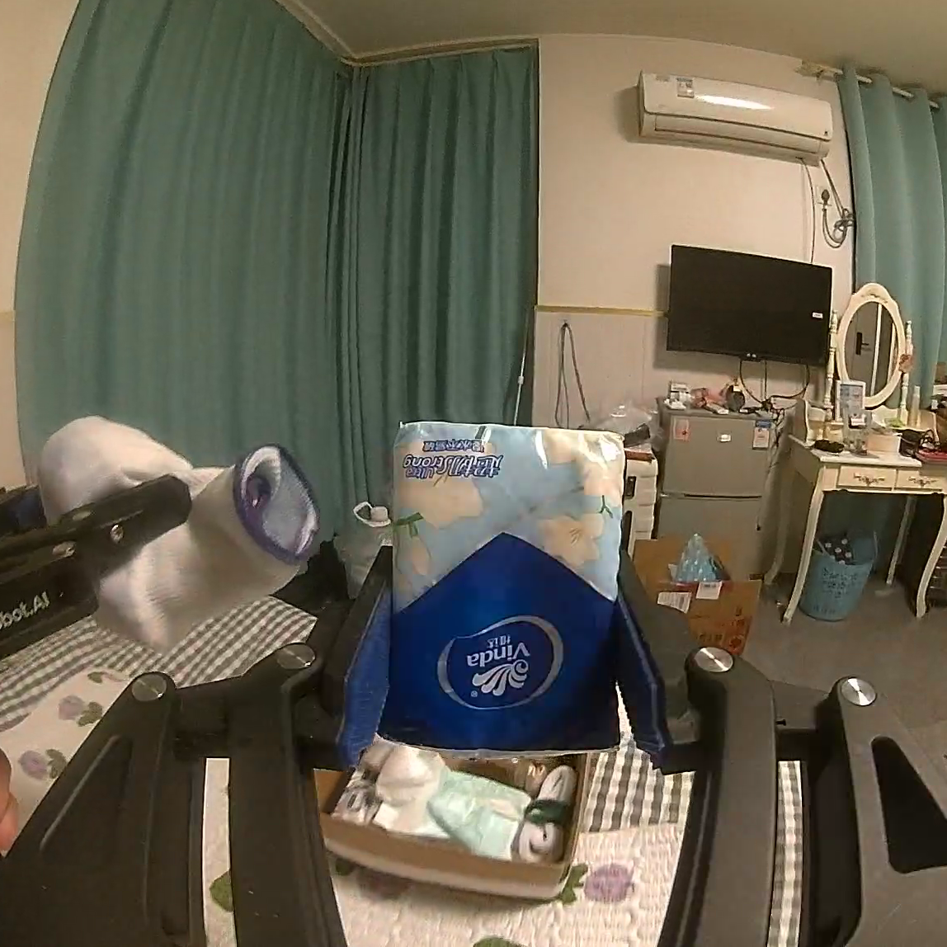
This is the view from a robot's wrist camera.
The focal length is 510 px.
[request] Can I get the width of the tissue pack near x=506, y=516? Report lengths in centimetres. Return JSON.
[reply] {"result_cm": 5}
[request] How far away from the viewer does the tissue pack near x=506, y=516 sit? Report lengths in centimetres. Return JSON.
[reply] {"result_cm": 10}
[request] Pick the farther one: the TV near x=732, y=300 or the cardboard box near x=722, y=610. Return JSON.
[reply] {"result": "TV"}
